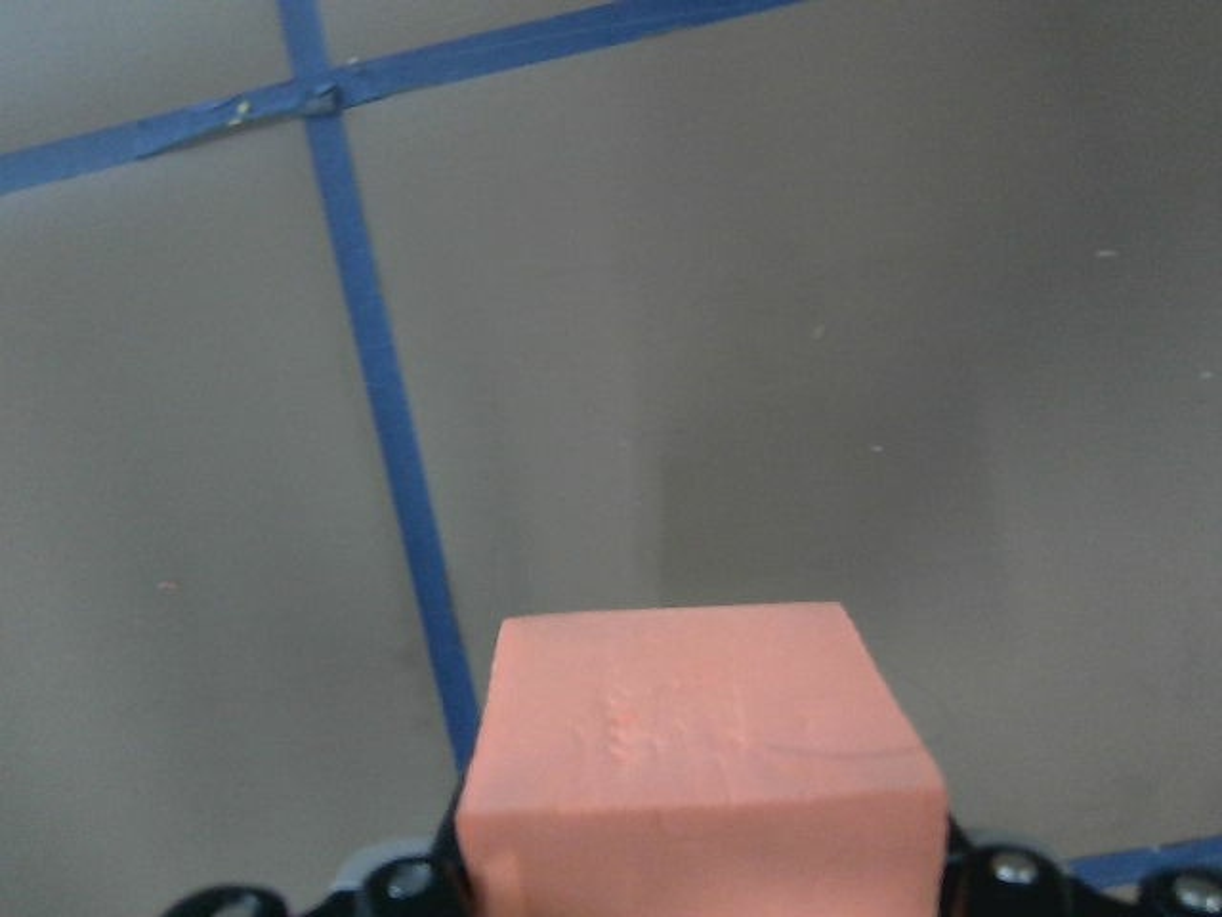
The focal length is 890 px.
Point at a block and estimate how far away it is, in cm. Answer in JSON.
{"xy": [680, 763], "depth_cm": 11.9}
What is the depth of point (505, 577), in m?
0.24
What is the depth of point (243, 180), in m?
0.23
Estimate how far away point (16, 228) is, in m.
0.23
